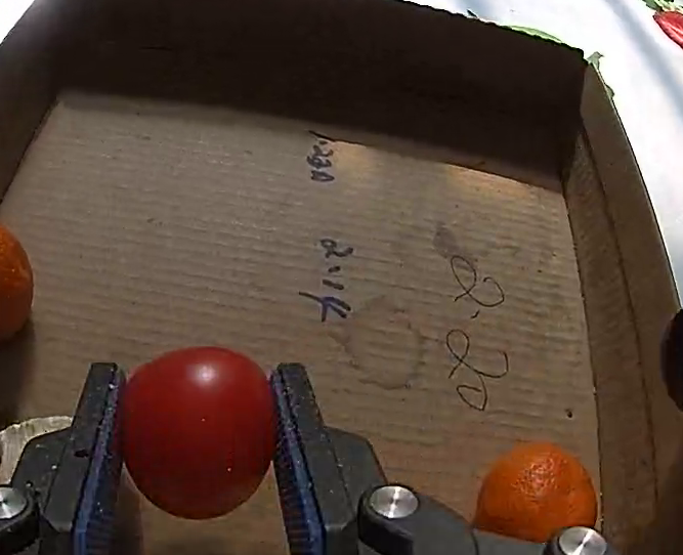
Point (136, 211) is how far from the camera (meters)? 0.181 m, roughly.
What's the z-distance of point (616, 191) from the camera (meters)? I'd say 0.198 m.
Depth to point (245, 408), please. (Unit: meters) Roughly 0.107 m.
